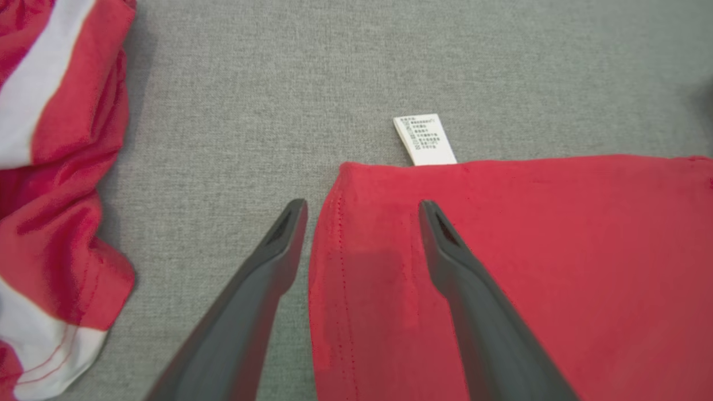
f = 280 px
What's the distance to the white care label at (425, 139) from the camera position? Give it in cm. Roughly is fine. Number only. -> 14
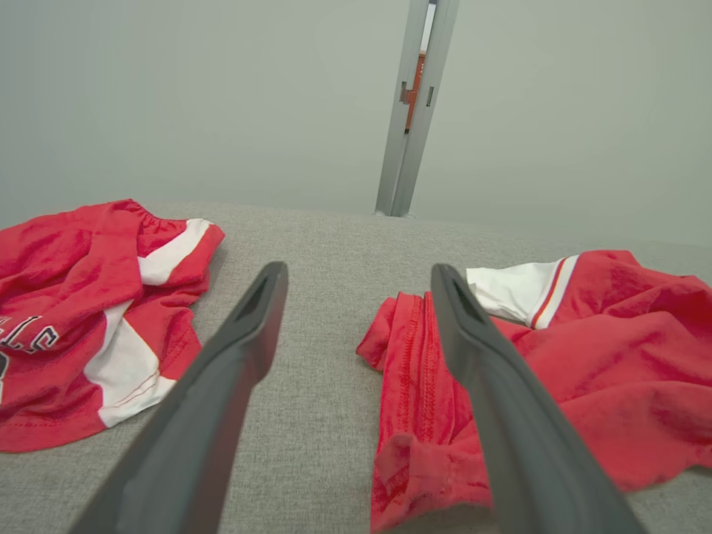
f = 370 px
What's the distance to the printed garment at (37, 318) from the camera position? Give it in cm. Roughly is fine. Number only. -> 18
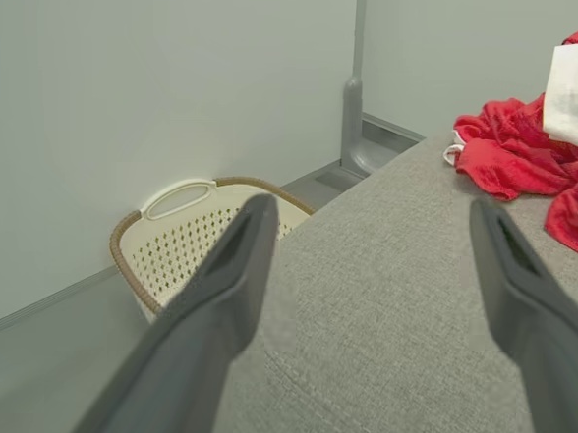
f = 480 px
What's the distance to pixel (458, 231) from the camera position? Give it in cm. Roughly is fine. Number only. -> 32
